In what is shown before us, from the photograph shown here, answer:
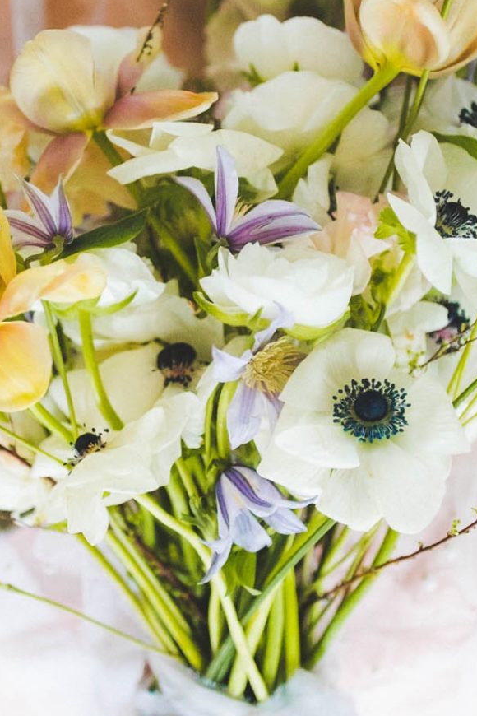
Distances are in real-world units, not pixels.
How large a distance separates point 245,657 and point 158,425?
191 millimetres

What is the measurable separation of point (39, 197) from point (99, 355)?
107mm

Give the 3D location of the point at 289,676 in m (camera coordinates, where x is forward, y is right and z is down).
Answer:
(0.66, 0.03, 0.18)

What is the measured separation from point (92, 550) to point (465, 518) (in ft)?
0.94

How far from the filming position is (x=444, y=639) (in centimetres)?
80

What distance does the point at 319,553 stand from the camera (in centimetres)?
75

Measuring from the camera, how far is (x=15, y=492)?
584mm

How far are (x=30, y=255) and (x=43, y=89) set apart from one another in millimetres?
84

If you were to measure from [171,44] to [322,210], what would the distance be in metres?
0.31

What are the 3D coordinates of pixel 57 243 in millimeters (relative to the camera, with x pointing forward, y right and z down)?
(468, -73, -46)

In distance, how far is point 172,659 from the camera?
2.18ft

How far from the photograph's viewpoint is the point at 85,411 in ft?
1.76

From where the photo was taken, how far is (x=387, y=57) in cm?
48

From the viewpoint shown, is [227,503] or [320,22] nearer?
[227,503]

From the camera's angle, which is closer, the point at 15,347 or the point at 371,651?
the point at 15,347

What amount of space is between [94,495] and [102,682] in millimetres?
341

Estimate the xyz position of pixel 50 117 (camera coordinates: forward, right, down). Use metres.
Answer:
(0.51, -0.08, -0.11)

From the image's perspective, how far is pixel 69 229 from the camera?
469 millimetres

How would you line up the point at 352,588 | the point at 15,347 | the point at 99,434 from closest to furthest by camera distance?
1. the point at 15,347
2. the point at 99,434
3. the point at 352,588

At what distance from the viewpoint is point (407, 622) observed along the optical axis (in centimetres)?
81

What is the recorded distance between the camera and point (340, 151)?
1.76 feet

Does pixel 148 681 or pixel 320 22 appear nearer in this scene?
pixel 320 22

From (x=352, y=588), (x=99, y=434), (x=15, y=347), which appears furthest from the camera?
(x=352, y=588)
